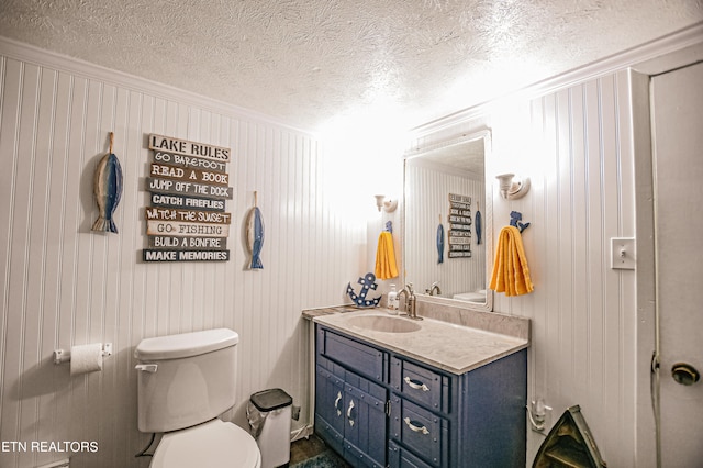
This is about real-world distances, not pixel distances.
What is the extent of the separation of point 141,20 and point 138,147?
0.69 metres

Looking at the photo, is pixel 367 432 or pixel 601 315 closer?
pixel 601 315

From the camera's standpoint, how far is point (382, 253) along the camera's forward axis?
2.50 meters

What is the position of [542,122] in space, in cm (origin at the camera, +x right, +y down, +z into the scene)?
(102, -59, 170)

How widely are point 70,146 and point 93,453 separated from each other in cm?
154

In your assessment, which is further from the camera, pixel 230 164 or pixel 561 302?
pixel 230 164

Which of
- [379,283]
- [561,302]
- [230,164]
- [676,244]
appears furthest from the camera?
[379,283]

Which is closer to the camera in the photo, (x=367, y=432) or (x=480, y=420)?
(x=480, y=420)

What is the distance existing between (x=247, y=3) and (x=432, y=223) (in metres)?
1.60

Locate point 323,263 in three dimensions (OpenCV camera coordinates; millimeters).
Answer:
(-218, 226, 2482)

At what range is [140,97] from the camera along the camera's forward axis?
1759mm

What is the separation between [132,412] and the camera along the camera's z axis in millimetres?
1699

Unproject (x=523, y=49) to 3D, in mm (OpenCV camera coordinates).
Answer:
(770, -824, 1429)

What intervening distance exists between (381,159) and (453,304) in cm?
128

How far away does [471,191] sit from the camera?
2.00m

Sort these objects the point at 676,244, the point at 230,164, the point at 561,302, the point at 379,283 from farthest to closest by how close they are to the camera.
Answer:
the point at 379,283, the point at 230,164, the point at 561,302, the point at 676,244

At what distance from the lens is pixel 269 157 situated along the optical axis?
2.22 meters

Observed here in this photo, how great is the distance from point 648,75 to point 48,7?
2.44 metres

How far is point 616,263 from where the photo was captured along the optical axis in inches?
56.0

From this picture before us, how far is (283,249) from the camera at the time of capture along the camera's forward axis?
2.27 meters

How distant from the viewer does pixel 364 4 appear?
1185 mm

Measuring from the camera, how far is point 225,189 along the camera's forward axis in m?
2.01

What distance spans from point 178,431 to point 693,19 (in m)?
2.84
